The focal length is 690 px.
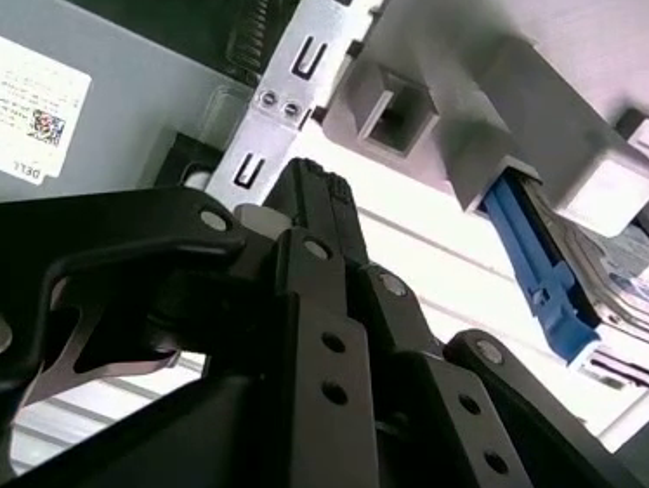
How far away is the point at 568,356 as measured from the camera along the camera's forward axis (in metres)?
0.257

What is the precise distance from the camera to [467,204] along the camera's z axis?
0.359 meters

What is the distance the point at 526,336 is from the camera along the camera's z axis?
464 millimetres

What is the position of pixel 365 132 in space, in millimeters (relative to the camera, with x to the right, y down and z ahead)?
(19, -54, 335)

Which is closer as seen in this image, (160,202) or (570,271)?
(160,202)

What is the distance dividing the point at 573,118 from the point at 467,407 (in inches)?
7.70

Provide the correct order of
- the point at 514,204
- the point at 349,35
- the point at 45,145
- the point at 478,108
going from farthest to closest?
the point at 478,108 → the point at 514,204 → the point at 45,145 → the point at 349,35

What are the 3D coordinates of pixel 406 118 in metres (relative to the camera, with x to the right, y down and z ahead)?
(0.041, -0.063, 0.354)

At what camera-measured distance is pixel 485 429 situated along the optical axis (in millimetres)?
93

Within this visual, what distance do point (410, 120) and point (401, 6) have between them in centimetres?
5.6

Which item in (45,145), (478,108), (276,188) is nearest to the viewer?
(276,188)

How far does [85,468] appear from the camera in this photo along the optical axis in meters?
0.066

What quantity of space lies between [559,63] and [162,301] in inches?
12.16

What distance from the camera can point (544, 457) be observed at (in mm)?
106

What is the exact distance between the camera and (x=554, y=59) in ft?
1.178

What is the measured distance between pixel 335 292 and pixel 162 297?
28mm

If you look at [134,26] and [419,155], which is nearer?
[134,26]

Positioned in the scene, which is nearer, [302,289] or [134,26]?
[302,289]

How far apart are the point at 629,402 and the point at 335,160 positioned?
282mm

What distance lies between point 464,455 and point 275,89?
0.127m

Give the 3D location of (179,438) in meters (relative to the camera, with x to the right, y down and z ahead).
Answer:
(-0.016, 0.022, 0.076)

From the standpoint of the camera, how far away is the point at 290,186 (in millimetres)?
152

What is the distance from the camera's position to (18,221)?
0.090 meters
